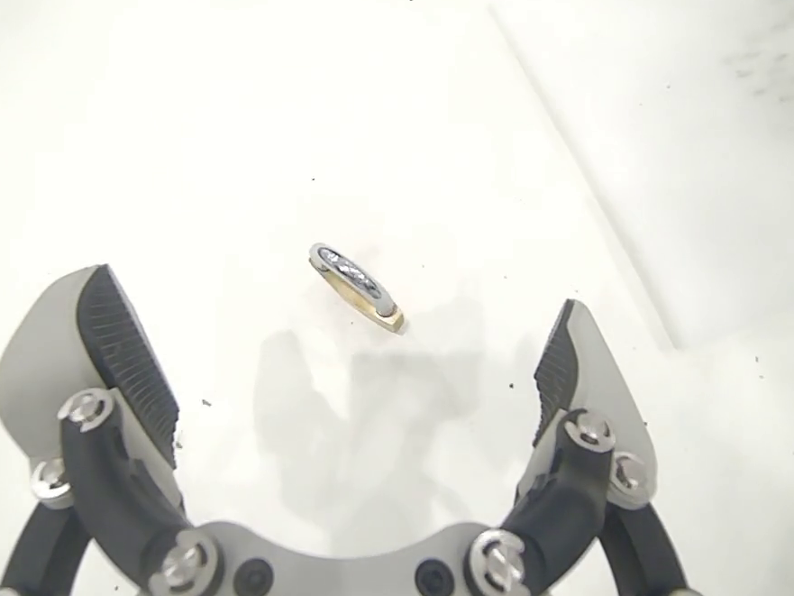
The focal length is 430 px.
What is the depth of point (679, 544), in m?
0.173
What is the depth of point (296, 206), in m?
0.226
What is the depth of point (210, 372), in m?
0.215
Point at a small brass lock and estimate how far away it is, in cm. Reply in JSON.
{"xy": [356, 288], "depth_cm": 17.9}
